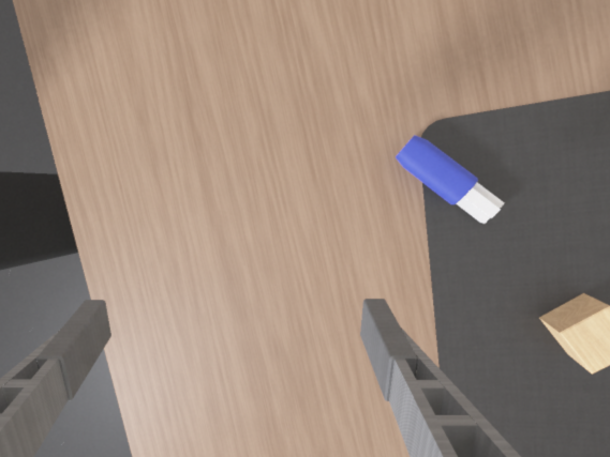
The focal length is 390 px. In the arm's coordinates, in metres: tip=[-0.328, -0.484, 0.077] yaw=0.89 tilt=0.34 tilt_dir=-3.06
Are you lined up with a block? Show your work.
Block: pixel (591, 333)
Spot straight below the gripper: (287, 265)
Error right in the image ≈ 0.130 m
Error up in the image ≈ -0.019 m
Image right, in the arm's axes = (cos(yaw), sin(yaw)) = (cos(0.89), sin(0.89)) = (0.629, 0.777)
Image up, in the arm's axes = (-sin(yaw), cos(yaw)) = (-0.777, 0.629)
Move = error right × image right + error up × image up = 0.130 × (0.629, 0.777) + (-0.019) × (-0.777, 0.629) = (0.097, 0.089) m
Goal = tip + move = (-0.328, -0.484) + (0.097, 0.089) = (-0.231, -0.395) m
Distance to move = √(0.097² + 0.089²) = 0.132 m
Lined up (within 0.02 m)? 0.132 ≥ 0.02, so no
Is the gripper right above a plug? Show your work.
Plug: pixel (448, 179)
Spot straight below the gripper: (287, 265)
Error right in the image ≈ 0.076 m
Error up in the image ≈ 0.045 m
Image right, in the arm's axes = (cos(yaw), sin(yaw)) = (cos(0.89), sin(0.89)) = (0.629, 0.777)
Image up, in the arm's axes = (-sin(yaw), cos(yaw)) = (-0.777, 0.629)
Move = error right × image right + error up × image up = 0.076 × (0.629, 0.777) + 0.045 × (-0.777, 0.629) = (0.013, 0.087) m
Goal = tip + move = (-0.328, -0.484) + (0.013, 0.087) = (-0.315, -0.397) m
Distance to move = √(0.013² + 0.087²) = 0.088 m
Lined up (within 0.02 m)? 0.088 ≥ 0.02, so no
